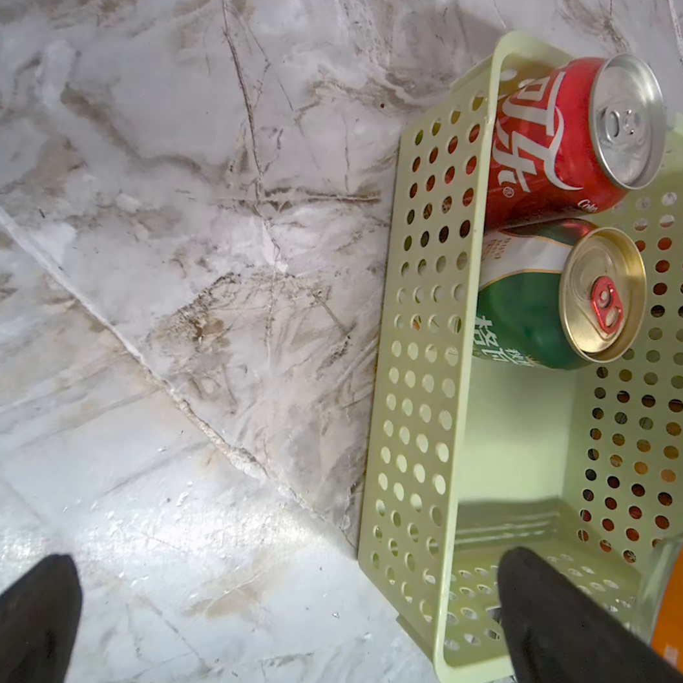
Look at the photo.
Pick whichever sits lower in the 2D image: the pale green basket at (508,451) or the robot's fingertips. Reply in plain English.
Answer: The robot's fingertips are lower in the 2D image.
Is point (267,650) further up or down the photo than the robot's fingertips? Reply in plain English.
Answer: In the photo, point (267,650) appears further down.
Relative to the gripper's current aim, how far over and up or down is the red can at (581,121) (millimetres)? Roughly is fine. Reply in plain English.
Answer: Relative to where the gripper currently aims, the red can at (581,121) lies 121 mm to the right and 78 mm up.
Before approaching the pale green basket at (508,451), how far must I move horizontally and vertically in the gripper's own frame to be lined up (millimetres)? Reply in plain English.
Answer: The alignment correction needed for the pale green basket at (508,451) in the gripper's own frame is 164 mm to the right and 136 mm down.
